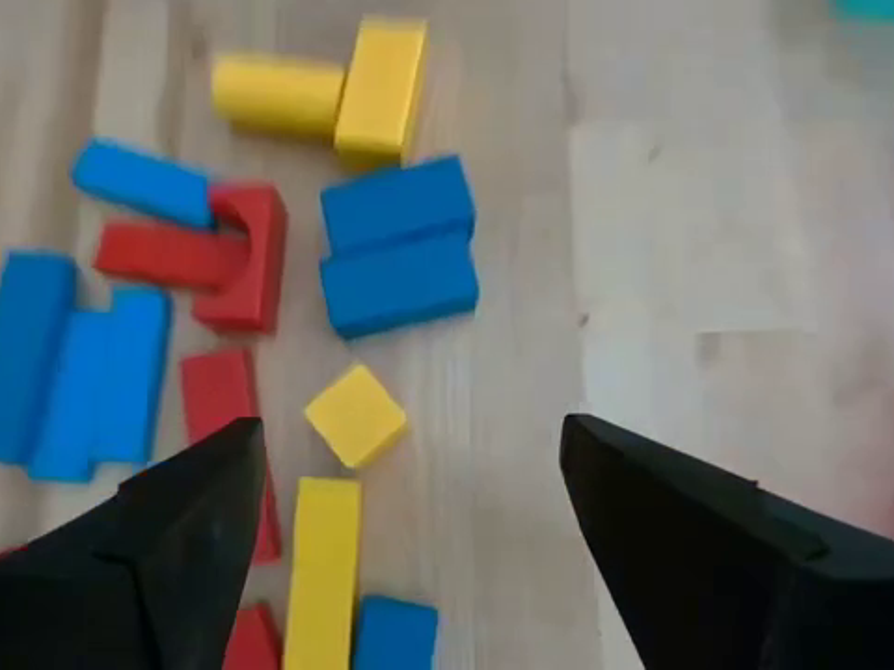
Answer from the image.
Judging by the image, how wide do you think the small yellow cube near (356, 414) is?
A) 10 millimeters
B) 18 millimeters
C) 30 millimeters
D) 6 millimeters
C
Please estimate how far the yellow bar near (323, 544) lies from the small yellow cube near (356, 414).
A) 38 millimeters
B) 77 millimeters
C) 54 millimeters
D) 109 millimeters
C
